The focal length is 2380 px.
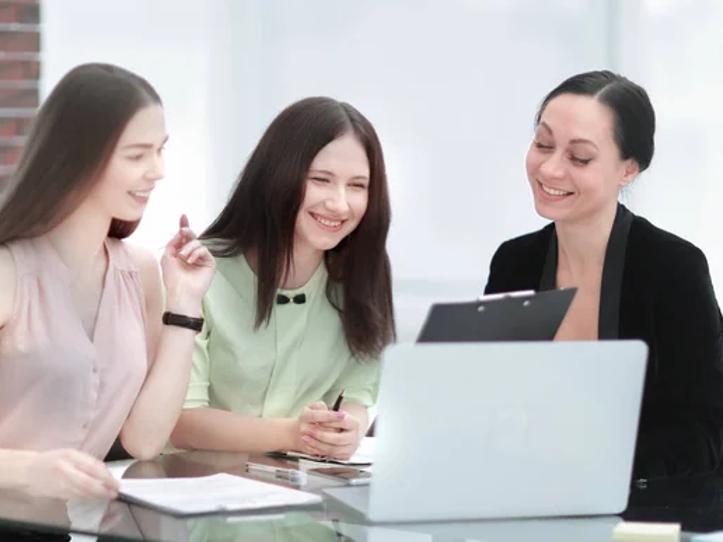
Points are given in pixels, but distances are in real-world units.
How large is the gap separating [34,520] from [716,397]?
1688mm

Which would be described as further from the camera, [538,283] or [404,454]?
[538,283]

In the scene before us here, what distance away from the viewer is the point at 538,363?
332 centimetres

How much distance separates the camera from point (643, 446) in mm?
4279

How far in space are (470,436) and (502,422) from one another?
0.17 feet

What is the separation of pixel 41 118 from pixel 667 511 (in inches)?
48.1

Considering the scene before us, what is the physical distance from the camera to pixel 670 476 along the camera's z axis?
4.19m

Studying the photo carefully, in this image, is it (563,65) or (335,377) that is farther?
(563,65)

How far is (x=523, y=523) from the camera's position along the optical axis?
343 cm

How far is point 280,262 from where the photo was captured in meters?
5.00

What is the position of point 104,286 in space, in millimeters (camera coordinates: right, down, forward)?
(-455, 27, 4206)

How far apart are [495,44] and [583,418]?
22.0 ft

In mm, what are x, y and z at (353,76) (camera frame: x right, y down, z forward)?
(-34, -850, 10382)

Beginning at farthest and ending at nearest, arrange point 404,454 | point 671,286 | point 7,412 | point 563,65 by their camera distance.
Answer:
1. point 563,65
2. point 671,286
3. point 7,412
4. point 404,454

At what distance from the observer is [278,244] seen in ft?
16.4

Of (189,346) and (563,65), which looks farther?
(563,65)

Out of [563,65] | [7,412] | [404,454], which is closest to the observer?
[404,454]

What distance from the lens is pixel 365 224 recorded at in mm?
4985

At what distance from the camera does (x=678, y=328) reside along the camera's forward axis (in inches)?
186

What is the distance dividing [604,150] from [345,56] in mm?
5565

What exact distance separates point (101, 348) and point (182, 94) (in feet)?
20.4

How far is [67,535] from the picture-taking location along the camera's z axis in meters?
3.81

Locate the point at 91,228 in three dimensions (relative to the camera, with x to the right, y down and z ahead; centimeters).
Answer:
(-47, -7, 410)
